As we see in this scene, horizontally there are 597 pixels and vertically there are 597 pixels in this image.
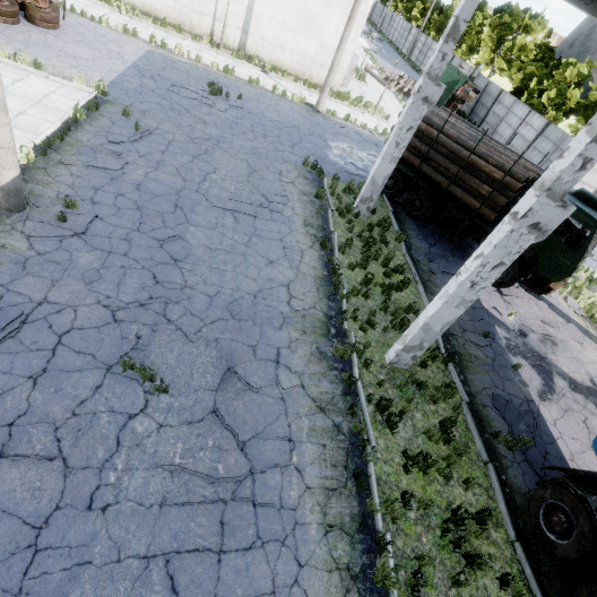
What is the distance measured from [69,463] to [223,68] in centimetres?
2147

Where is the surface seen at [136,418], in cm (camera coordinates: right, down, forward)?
(-273, 203, 599)

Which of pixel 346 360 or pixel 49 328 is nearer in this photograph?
pixel 49 328

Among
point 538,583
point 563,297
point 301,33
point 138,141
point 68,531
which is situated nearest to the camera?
point 68,531

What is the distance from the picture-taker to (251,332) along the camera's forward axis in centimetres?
819

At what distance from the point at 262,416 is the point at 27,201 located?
748cm

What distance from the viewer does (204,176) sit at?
1220cm

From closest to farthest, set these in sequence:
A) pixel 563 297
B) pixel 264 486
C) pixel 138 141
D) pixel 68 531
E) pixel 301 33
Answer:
pixel 68 531 → pixel 264 486 → pixel 138 141 → pixel 563 297 → pixel 301 33

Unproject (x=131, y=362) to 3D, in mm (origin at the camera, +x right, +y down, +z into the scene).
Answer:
(-3095, 1199, 6660)

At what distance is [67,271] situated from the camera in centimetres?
759

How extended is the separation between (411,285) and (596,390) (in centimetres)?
680

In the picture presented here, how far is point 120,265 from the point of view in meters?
8.23

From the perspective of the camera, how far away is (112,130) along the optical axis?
39.7ft

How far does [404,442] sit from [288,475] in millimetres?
2756

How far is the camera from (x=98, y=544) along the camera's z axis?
15.4ft

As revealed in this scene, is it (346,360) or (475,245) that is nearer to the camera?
(346,360)

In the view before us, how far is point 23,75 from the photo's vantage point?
12651 millimetres

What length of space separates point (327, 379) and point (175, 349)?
10.8 ft

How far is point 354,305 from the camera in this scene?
33.5 ft

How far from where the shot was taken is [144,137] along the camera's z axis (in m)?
12.6

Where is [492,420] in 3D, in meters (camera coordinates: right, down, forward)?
(4.86, 3.06, 8.95)

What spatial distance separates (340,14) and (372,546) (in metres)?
27.8

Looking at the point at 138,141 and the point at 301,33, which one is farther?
the point at 301,33
